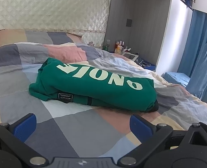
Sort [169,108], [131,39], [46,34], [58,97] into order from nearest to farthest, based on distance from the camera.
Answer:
[58,97] < [169,108] < [46,34] < [131,39]

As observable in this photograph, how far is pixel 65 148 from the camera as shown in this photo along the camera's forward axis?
0.357 meters

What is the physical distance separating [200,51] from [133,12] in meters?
1.144

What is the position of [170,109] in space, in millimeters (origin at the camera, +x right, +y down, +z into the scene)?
(310, 115, 651)

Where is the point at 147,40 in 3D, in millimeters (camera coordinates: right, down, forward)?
(511, -495, 1673)

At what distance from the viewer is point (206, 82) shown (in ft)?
5.282

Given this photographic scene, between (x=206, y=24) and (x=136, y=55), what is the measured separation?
50.15 inches

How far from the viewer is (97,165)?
0.061m

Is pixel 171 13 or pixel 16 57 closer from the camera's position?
pixel 16 57

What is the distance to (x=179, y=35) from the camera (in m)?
1.778

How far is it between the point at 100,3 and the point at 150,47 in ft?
2.491

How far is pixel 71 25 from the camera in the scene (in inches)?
45.03

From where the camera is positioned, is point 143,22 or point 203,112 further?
point 143,22

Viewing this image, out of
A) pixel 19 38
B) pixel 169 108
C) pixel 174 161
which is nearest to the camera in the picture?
pixel 174 161

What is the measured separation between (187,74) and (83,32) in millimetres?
1617

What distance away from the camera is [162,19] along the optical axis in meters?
1.472

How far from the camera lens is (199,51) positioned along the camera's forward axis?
74.50 inches

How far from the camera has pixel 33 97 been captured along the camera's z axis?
51.5 cm

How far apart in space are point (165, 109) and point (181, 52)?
1.692 meters

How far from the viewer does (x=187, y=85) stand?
5.163 feet

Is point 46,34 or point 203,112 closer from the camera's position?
point 203,112

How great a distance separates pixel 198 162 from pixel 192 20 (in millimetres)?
2377

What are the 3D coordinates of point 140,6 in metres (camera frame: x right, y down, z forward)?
(0.446, -0.880, 1.568)
